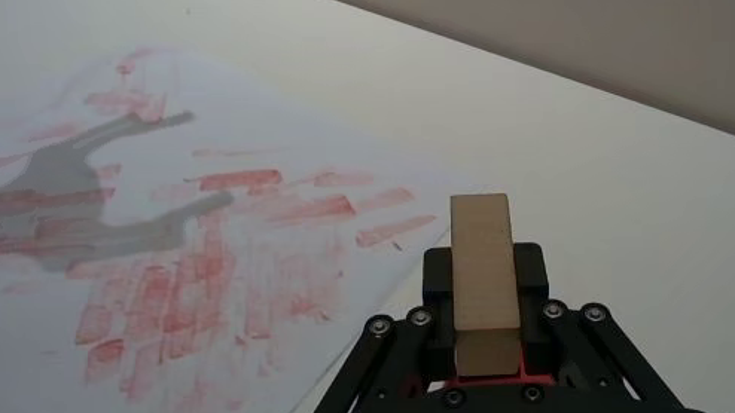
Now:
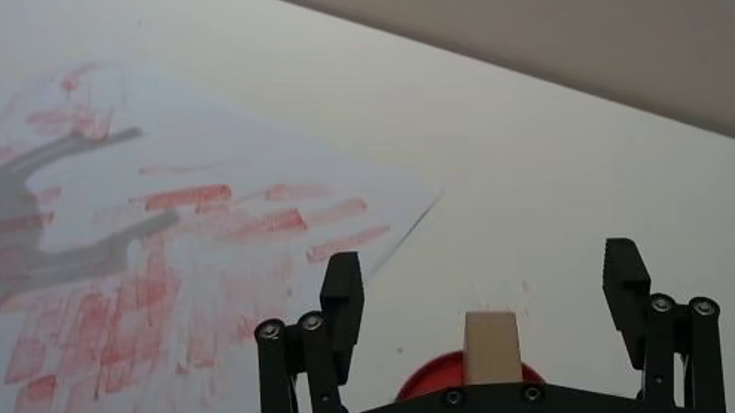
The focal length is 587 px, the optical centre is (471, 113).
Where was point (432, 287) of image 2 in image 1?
hidden
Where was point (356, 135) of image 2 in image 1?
[400, 128]
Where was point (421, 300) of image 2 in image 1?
hidden
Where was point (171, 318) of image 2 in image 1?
[228, 292]
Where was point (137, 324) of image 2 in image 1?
[196, 296]
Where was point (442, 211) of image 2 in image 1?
hidden
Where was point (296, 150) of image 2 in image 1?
[343, 140]
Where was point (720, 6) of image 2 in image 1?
out of view
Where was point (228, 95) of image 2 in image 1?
[275, 85]
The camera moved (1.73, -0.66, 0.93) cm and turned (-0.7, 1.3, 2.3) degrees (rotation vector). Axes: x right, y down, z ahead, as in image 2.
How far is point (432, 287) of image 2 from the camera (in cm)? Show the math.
In image 1: hidden, so can't triangulate
Estimated depth ≈ 26.3 cm
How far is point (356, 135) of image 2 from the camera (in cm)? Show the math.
In image 1: (400, 128)
Lens distortion: small
Without the rotation = (400, 128) rotated by (0.7, -1.3, -2.3) degrees = (387, 124)
Shift in x = 387 − 356 = 31 px
Pixels from centre = 387 − 471 = -84 px
Depth = (focal length × move right − pixels from centre × move ahead) / shift = (587 × 1.73 − (-84) × 0.93) / 31 = (1015.51 − (-78.12)) / 31 = 1093.63 / 31 = 35.3 cm
